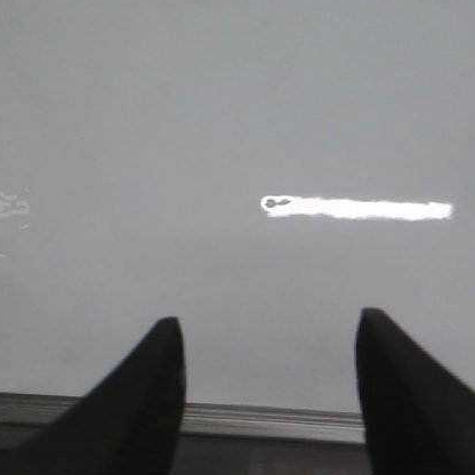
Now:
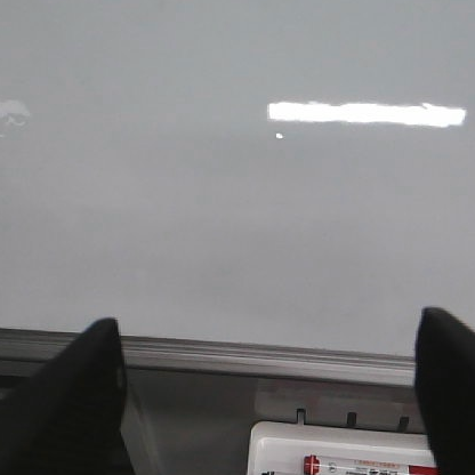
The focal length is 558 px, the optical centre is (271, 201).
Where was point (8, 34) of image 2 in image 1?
[30, 119]
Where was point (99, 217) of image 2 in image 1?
[102, 282]
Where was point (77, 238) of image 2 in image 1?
[80, 302]
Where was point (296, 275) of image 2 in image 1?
[286, 336]
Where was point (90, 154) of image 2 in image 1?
[97, 223]
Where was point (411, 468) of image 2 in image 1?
out of view
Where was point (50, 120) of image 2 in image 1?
[62, 193]
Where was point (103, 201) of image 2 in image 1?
[106, 267]
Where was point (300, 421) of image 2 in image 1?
out of view
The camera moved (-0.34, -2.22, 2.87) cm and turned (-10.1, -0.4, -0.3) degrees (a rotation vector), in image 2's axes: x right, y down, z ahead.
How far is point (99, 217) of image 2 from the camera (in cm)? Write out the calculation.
In image 1: (102, 282)
Lens distortion: small
With the camera's turn undone = (102, 282) rotated by (10.1, 0.4, 0.3) degrees = (108, 182)
Shift in y = 182 - 217 = -35 px
Pixels from centre = 182 - 201 = -19 px
Depth = (focal length × move down - pixels from centre × move ahead) / shift = (558 × (-2.22) - (-19) × 2.87) / (-35) = (-1238.76 - (-54.53)) / (-35) = -1184.23 / (-35) = 33.8 cm
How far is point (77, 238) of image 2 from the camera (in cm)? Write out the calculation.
In image 1: (80, 302)
Lens distortion: small
With the camera's turn undone = (80, 302) rotated by (10.1, 0.4, 0.3) degrees = (87, 201)
Shift in y = 201 - 238 = -37 px
Pixels from centre = 201 - 201 = 0 px
Depth = (focal length × move down - pixels from centre × move ahead) / shift = (558 × (-2.22) - 0 × 2.87) / (-37) = (-1238.76 - 0) / (-37) = -1238.76 / (-37) = 33.5 cm
